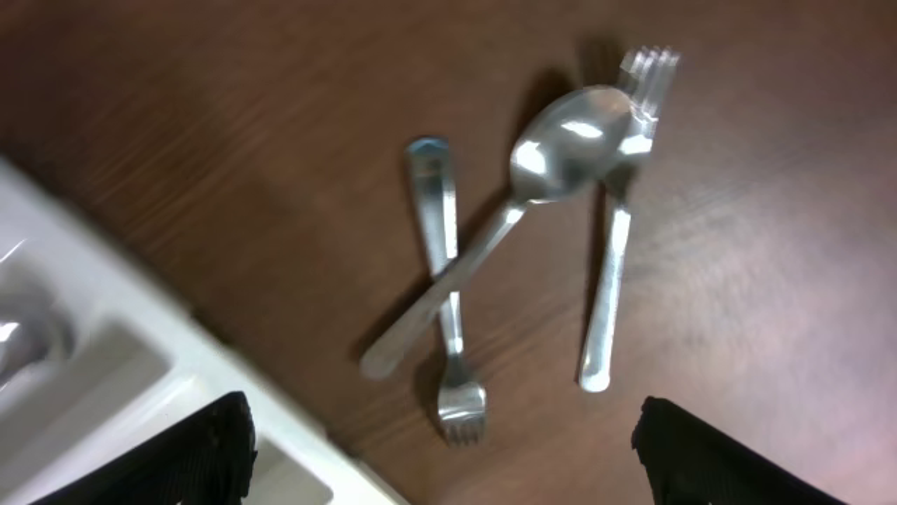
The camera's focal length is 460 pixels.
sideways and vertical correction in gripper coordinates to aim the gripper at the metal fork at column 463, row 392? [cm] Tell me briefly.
Shift 1 centimeter right and 11 centimeters down.
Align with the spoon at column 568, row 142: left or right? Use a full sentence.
The spoon at column 568, row 142 is positioned to the gripper's right.
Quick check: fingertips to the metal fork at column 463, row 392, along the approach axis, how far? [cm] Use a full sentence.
Ignoring sideways offset, the metal fork at column 463, row 392 is ahead of the fingertips along the tool axis by 13 centimeters.
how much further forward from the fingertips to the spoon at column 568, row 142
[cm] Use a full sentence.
Looking down the gripper's axis, the fingertips are behind the spoon at column 568, row 142 by 15 centimeters.
